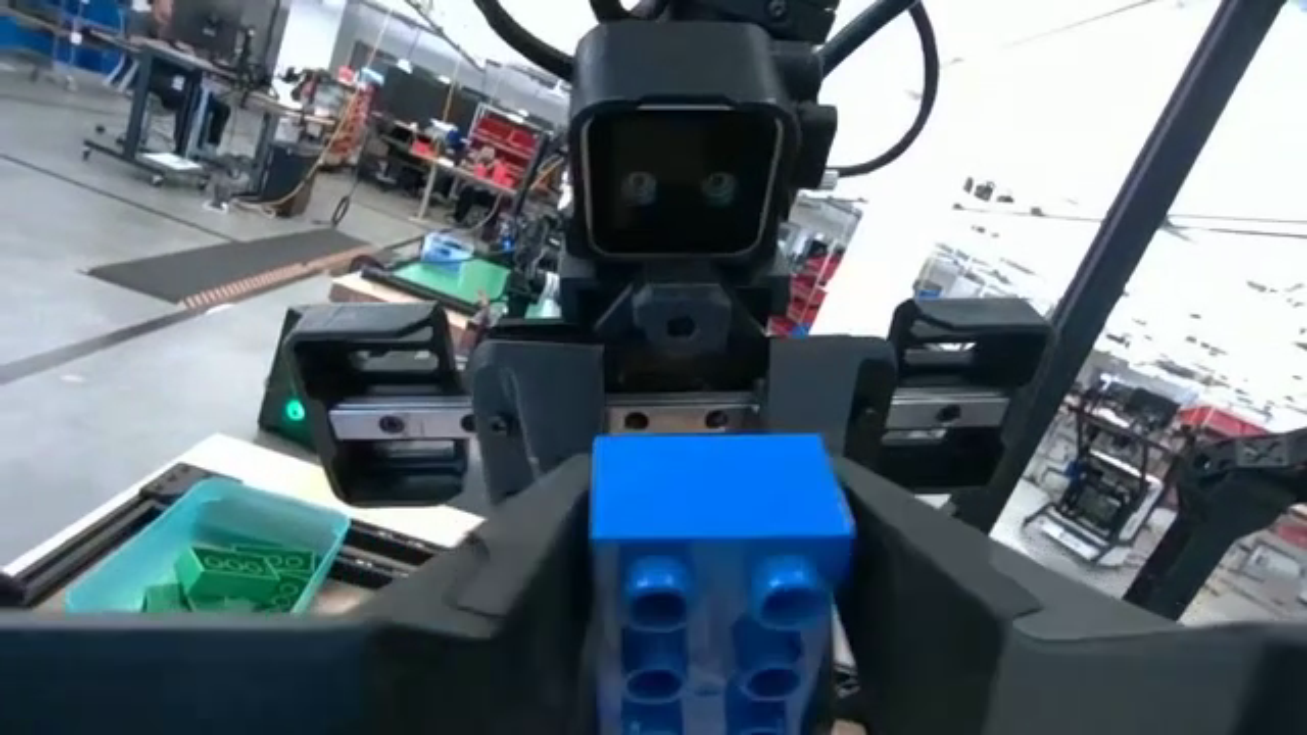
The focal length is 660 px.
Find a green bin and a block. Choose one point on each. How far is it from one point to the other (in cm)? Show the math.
Green bin: pixel (215, 550), depth ~ 55.4 cm
Block: pixel (719, 542), depth ~ 8.0 cm
Difference across the image ~ 40.3 cm
Depth difference = 55.4 - 8.0 = 47.4 cm
Distance = sqrt(difference across the image**2 + depth difference**2) = sqrt(40.3**2 + 47.4**2) = 62.2 cm
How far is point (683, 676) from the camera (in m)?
0.09
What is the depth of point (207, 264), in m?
3.92
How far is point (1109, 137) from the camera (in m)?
3.78
